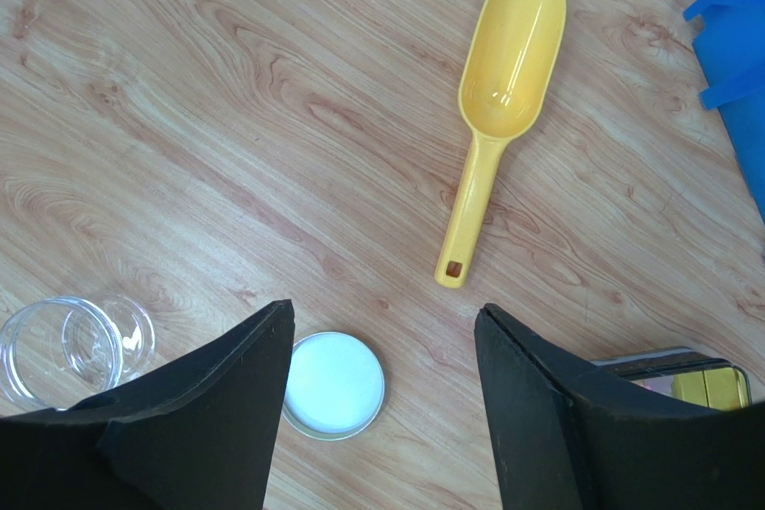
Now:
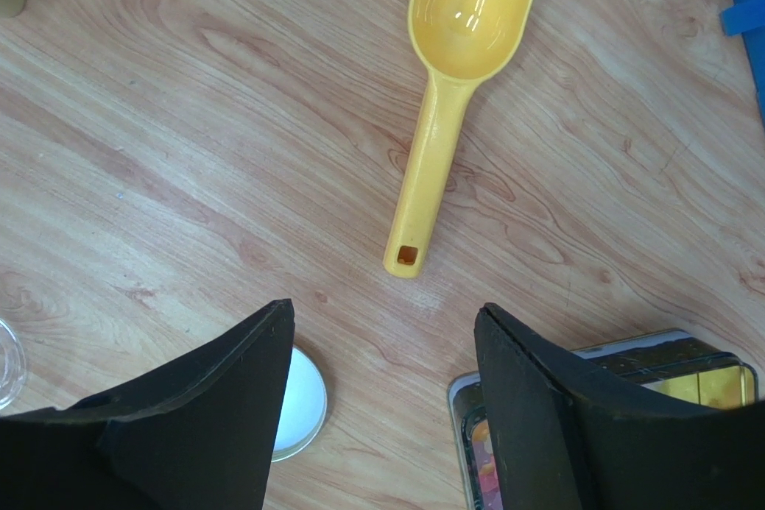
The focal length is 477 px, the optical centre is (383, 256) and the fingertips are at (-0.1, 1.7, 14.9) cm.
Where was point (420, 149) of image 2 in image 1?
[465, 188]
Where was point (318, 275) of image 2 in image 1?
[382, 286]
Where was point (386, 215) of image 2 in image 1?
[437, 241]
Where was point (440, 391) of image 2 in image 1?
[478, 389]
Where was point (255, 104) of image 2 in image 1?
[343, 155]
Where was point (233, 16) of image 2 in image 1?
[332, 95]
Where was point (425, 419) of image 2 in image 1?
[465, 414]
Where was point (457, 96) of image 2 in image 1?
[493, 149]
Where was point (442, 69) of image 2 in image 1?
[483, 130]
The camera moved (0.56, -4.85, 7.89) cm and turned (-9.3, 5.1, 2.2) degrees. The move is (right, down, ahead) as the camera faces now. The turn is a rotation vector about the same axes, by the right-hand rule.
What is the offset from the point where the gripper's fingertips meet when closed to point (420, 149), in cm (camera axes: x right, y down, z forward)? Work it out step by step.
Same point in image 1: (465, 188)
Lens distortion: small
With the camera's turn undone = (465, 188) rotated by (9.3, -5.1, -2.2) degrees = (420, 105)
Disparity in y = 105 - 149 = -44 px
Pixels from centre = 105 - 256 = -151 px
Depth = (focal length * move down - pixels from centre * move ahead) / disparity = (477 * (-4.85) - (-151) * 7.89) / (-44) = (-2313.45 - (-1191.39)) / (-44) = -1122.06 / (-44) = 25.5 cm
Right of the camera = (x - centre x) * depth / focal length = (420 - 383) * 25.5 / 477 = 2.0 cm
Down from the camera = (y - centre y) * depth / focal length = (149 - 256) * 25.5 / 477 = -5.7 cm
From the fingertips = (right, down, depth) - fingertips = (2.0, -5.7, 25.5) - (-0.1, 1.7, 14.9) = (2.1, -7.4, 10.6) cm
Would the fingertips close on that exact spot? no
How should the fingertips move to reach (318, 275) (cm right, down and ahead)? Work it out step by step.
Same point in image 1: (382, 286)
Lens distortion: small
With the camera's turn undone = (382, 286) rotated by (9.3, -5.1, -2.2) degrees = (339, 209)
Disparity in y = 209 - 275 = -66 px
Pixels from centre = 209 - 256 = -47 px
Depth = (focal length * move down - pixels from centre * move ahead) / disparity = (477 * (-4.85) - (-47) * 7.89) / (-66) = (-2313.45 - (-370.83)) / (-66) = -1942.62 / (-66) = 29.4 cm
Right of the camera = (x - centre x) * depth / focal length = (318 - 383) * 29.4 / 477 = -4.0 cm
Down from the camera = (y - centre y) * depth / focal length = (275 - 256) * 29.4 / 477 = 1.2 cm
From the fingertips = (right, down, depth) - fingertips = (-4.0, 1.2, 29.4) - (-0.1, 1.7, 14.9) = (-3.9, -0.5, 14.5) cm
Would the fingertips close on that exact spot? no
